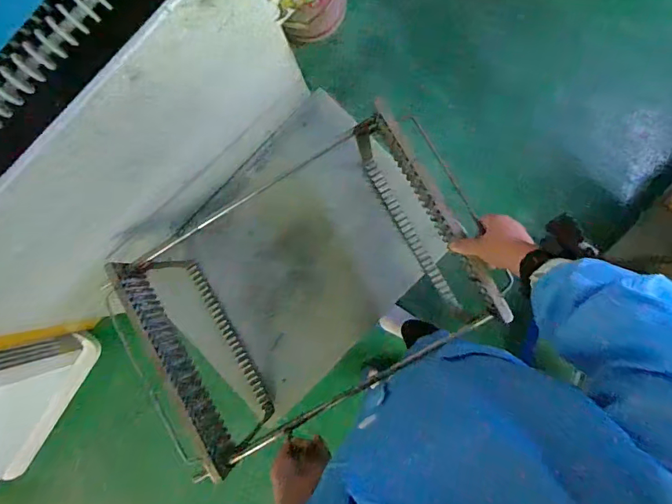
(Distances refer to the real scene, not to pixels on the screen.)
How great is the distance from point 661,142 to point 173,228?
1.44 meters

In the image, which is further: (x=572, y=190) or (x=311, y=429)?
(x=572, y=190)

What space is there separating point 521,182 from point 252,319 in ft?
3.77

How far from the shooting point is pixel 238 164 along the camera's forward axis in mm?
1002

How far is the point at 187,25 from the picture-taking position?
56.0cm

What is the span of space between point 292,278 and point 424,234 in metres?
0.31

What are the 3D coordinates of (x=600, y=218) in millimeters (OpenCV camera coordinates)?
(885, -113, 1507)

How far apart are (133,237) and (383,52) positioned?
1.23 meters

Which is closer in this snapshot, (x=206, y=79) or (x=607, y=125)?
(x=206, y=79)

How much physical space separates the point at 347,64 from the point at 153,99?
1189mm

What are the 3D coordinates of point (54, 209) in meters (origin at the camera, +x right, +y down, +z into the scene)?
(-0.409, -0.062, 0.654)

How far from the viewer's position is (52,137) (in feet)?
1.75

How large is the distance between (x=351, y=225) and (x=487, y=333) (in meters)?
0.39

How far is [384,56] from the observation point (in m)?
1.71

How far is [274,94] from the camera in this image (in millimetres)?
930

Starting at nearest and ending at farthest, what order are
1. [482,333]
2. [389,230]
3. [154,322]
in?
[482,333] → [154,322] → [389,230]

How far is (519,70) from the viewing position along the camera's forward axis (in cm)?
159.3

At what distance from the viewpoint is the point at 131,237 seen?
0.90 metres

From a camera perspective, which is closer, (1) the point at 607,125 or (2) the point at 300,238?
(2) the point at 300,238

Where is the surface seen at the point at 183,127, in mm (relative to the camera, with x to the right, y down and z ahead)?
(-267, -218, 787)

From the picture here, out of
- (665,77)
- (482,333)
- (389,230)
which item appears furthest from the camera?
(665,77)

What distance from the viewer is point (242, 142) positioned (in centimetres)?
96.6

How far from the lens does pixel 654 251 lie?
1.44 meters
